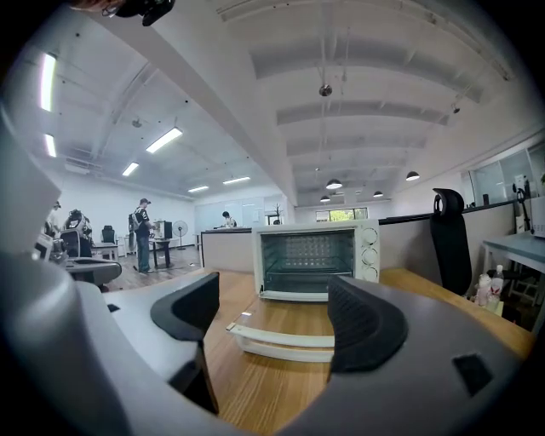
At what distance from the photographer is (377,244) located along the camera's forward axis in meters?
0.322

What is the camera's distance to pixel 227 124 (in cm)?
119.9

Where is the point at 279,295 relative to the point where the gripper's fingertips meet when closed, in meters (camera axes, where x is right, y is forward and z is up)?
(0.028, 0.289, -0.225)

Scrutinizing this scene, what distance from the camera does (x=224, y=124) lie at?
3.903 ft

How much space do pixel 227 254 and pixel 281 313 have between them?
0.550 m

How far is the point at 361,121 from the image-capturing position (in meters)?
2.629

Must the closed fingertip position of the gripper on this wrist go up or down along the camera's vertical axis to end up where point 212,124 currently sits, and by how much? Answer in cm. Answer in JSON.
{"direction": "up", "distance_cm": 229.8}

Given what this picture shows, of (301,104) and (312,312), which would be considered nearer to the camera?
(312,312)

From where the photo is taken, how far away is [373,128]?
9.110 feet

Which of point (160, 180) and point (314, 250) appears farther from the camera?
point (160, 180)

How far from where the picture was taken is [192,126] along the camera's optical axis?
8.476ft

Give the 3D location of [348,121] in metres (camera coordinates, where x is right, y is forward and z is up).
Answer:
(2.003, 2.701, 2.460)

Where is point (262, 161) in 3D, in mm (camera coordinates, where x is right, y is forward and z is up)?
(-187, 2148, 913)

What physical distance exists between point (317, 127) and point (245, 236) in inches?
144.89

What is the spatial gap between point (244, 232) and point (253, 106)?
1908 millimetres

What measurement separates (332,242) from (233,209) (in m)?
5.208

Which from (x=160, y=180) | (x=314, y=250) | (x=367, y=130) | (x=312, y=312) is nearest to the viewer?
(x=312, y=312)

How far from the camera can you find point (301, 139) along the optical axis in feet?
11.766

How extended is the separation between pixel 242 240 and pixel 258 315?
0.476 metres

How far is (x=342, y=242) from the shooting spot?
1.594ft

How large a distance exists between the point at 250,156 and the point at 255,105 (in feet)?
2.801

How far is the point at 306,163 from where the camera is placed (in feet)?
15.271

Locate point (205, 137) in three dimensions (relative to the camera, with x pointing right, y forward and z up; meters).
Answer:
(-1.928, 3.104, 2.169)

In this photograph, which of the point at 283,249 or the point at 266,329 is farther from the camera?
the point at 283,249

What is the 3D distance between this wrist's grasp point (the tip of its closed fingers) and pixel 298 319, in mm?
311

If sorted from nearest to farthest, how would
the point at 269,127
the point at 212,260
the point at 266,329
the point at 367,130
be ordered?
the point at 266,329 < the point at 212,260 < the point at 269,127 < the point at 367,130

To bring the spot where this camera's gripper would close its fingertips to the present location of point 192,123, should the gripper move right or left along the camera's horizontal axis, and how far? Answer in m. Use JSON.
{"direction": "left", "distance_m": 1.973}
